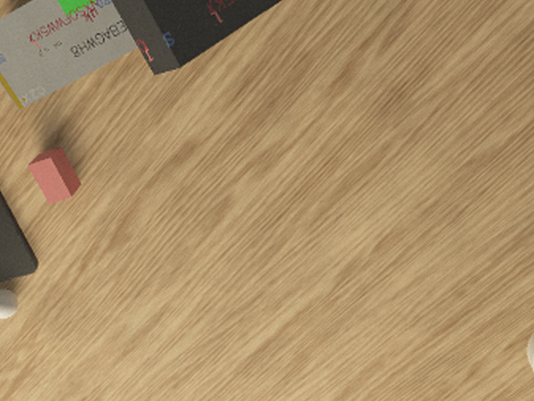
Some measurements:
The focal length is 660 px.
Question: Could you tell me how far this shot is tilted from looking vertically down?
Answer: About 25 degrees.

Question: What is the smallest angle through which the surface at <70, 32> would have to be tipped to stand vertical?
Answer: About 90 degrees.

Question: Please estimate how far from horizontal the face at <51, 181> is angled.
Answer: About 1 degree.

